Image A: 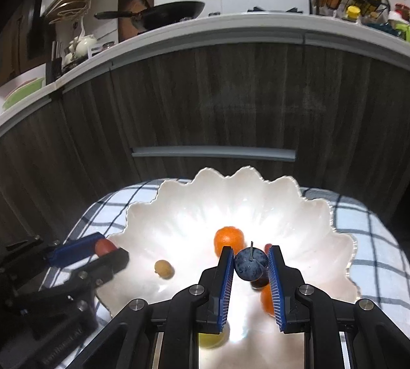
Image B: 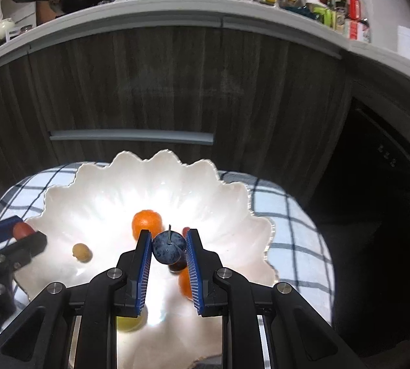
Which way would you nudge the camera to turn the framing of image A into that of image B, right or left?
right
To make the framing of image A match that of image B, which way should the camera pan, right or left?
right
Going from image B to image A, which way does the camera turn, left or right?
left
